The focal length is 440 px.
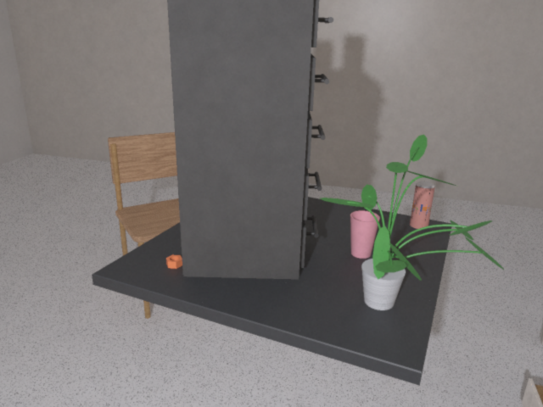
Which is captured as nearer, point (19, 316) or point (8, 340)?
point (8, 340)

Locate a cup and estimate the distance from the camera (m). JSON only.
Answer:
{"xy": [362, 233], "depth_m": 1.057}

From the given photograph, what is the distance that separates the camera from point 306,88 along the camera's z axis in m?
0.838

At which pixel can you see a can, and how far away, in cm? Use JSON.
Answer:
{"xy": [422, 204], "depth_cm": 122.0}

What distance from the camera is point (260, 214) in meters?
0.937

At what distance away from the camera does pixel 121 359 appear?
6.660 feet

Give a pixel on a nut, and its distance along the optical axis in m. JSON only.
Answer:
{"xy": [174, 261], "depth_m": 1.025}

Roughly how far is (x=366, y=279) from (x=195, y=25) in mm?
577

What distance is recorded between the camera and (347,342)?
31.21 inches

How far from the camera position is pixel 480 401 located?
1.796 metres

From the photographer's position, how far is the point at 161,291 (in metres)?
0.942

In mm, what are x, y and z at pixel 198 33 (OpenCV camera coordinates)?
(-130, -307, 809)

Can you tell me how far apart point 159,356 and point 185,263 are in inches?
48.88

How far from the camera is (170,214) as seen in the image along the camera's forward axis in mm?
2401

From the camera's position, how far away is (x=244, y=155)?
891 mm

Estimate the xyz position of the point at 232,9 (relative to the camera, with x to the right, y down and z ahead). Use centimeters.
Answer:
(-7.0, -34.4, 79.3)

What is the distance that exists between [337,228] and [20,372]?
1.570m

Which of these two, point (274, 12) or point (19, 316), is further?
point (19, 316)

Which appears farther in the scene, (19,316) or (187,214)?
(19,316)

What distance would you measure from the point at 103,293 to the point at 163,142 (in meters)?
0.897
